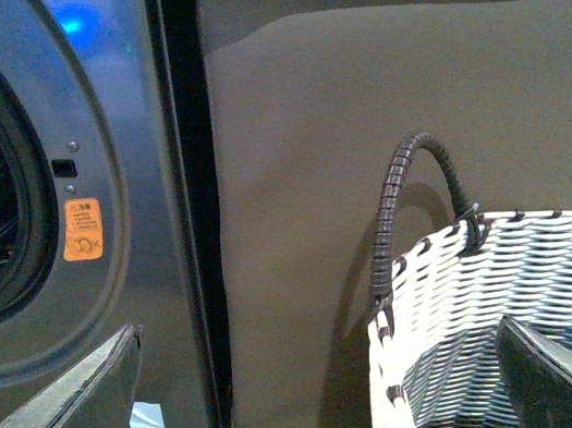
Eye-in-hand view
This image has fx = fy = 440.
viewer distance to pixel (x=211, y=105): 34.1 cm
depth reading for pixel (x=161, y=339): 42.3 cm
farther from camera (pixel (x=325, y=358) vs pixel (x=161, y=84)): Pixel (x=325, y=358)
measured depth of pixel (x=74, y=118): 32.5 cm
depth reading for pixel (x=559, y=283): 38.8 cm
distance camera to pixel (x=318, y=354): 45.2 cm
